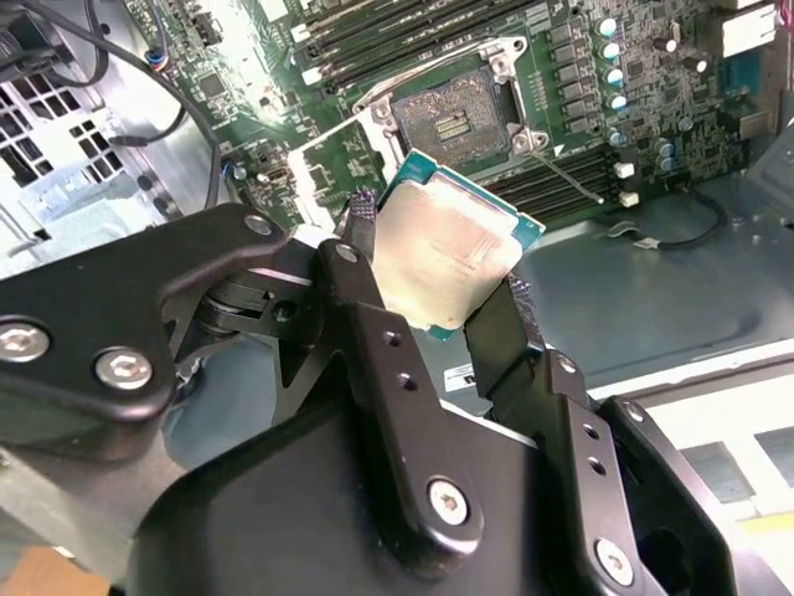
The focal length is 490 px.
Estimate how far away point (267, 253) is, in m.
0.099
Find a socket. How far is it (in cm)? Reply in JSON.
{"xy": [462, 111], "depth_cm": 28.5}
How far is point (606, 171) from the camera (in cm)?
29.9
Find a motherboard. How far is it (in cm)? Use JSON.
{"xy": [374, 51], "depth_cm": 26.8}
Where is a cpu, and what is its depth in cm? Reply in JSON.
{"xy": [453, 248], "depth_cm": 14.3}
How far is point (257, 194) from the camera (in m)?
0.321
